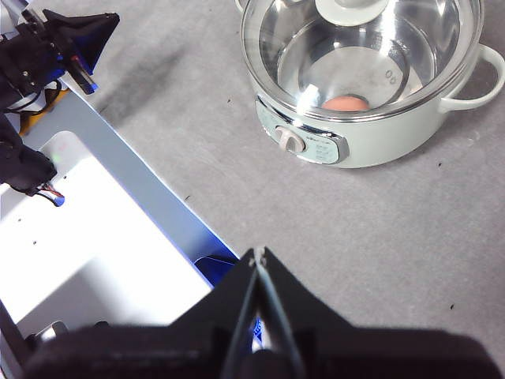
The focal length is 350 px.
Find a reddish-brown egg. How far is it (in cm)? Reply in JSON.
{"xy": [346, 103], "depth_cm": 45.2}
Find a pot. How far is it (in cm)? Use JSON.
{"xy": [371, 134], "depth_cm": 35.4}
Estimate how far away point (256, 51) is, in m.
0.397
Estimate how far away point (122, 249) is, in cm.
47.8
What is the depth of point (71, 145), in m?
0.558
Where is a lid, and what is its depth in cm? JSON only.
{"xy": [363, 47], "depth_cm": 47.5}
